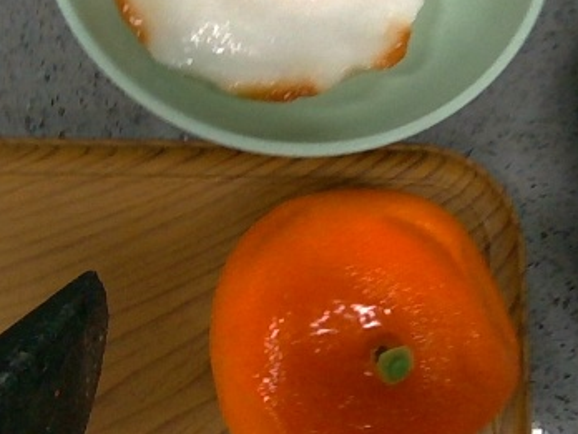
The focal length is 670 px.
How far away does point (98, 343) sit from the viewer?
102 mm

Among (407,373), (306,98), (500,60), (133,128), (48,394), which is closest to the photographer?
(48,394)

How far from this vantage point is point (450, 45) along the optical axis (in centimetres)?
18.8

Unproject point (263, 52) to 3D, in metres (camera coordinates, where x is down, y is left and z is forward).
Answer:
(-0.048, 0.007, 0.191)

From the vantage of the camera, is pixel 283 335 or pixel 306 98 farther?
pixel 306 98

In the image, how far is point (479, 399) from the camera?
14.1cm

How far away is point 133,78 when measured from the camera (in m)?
0.161

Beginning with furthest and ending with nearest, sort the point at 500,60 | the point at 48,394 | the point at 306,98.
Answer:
1. the point at 306,98
2. the point at 500,60
3. the point at 48,394

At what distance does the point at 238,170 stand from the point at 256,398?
0.079m

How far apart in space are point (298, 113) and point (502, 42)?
2.26 inches

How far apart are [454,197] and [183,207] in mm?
82

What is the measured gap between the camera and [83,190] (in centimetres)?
19.9

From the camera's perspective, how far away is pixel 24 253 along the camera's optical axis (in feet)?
0.643

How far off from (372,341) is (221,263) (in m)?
0.070

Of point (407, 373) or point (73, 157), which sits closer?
point (407, 373)

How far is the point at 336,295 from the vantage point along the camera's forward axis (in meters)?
0.142

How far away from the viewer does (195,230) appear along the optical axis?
199 mm

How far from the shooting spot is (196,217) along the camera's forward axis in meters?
0.199

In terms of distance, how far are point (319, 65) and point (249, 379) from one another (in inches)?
3.70

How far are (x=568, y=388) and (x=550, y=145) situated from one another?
0.079 meters

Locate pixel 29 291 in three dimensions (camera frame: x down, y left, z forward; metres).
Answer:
(0.021, 0.074, 0.194)

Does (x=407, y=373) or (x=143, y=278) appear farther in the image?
(x=143, y=278)

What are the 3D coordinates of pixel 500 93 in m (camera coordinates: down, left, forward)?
(-0.042, -0.073, 0.222)
